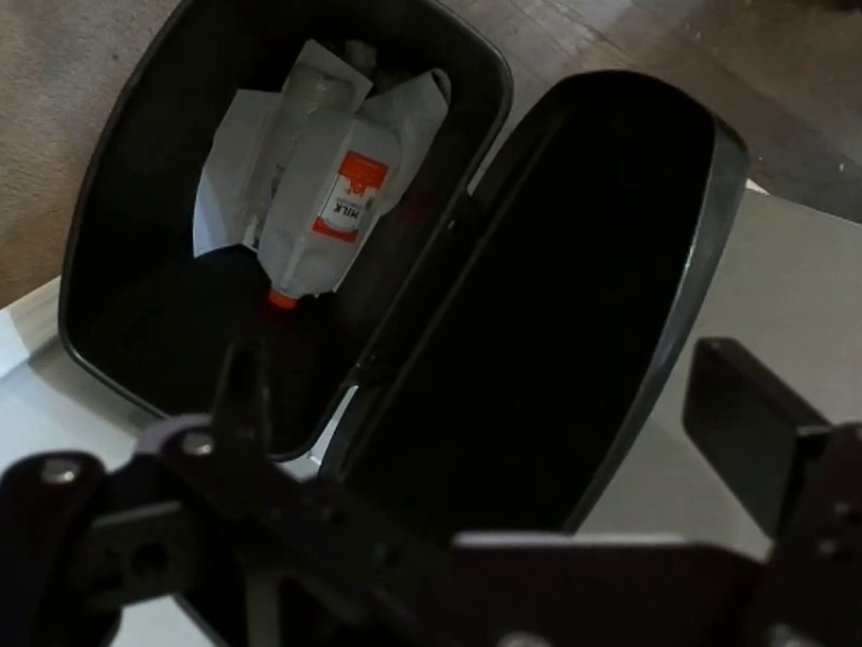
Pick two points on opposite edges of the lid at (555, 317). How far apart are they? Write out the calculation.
True size ~ 28.7 cm
Opposite edges: (451, 531), (670, 85)
Apparent size = sqrt((670 - 451)**2 + (531 - 85)**2) = 497 px
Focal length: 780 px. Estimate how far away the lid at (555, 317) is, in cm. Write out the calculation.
Depth = focal length * true size / apparent size = 780 * 28.7 / 497 = 45.0 cm
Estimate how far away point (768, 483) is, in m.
0.13
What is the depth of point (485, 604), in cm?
7.6
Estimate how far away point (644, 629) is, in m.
0.08
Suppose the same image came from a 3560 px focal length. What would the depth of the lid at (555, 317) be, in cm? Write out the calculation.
Depth = focal length * true size / apparent size = 3560 * 28.7 / 497 = 205.6 cm
